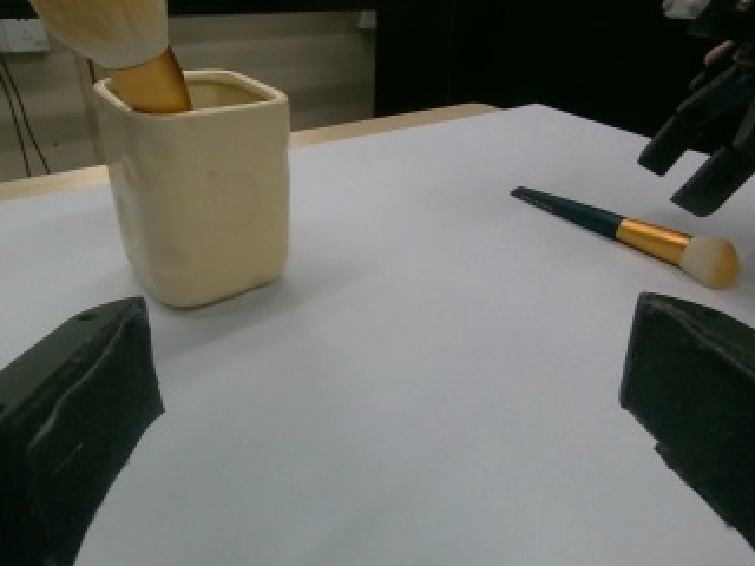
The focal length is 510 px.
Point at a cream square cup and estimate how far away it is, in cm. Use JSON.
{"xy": [197, 161], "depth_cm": 23.6}
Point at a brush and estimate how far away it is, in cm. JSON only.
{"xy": [704, 255], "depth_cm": 33.2}
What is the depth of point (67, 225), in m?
0.358
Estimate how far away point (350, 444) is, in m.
0.214
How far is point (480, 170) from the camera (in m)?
0.486
